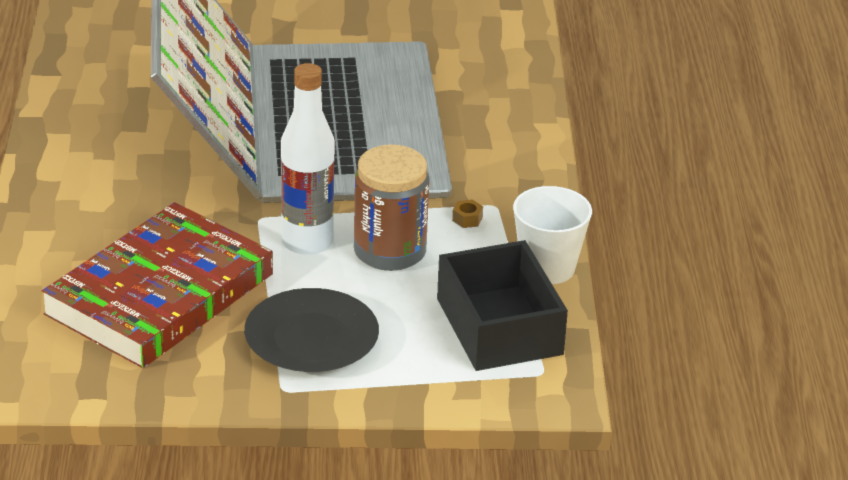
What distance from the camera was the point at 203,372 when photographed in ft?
7.964

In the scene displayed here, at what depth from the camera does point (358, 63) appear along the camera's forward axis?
291.9 centimetres

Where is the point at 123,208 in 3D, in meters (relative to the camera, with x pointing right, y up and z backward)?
(-0.355, 0.037, -2.665)

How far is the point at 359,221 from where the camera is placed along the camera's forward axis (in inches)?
100.76

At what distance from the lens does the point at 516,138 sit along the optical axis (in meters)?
2.812

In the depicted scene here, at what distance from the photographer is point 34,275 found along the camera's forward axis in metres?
2.555

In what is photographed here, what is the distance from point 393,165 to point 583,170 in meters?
1.326

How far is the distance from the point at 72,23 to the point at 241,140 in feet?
1.370

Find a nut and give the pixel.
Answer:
[467, 213]

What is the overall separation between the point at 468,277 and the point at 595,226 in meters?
1.188

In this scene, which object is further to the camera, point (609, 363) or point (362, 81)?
point (609, 363)

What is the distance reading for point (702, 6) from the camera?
14.043 ft

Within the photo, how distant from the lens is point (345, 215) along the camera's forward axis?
266.8 centimetres

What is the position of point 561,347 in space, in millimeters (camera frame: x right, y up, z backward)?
(150, -117, -2463)

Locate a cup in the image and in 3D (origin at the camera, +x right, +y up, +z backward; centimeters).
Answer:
[553,228], at (14.9, 1.3, -260.5)

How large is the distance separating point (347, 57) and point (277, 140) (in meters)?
0.213

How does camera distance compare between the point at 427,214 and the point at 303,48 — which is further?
the point at 303,48

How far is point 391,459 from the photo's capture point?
3222 millimetres

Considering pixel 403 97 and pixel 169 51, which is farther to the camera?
pixel 403 97
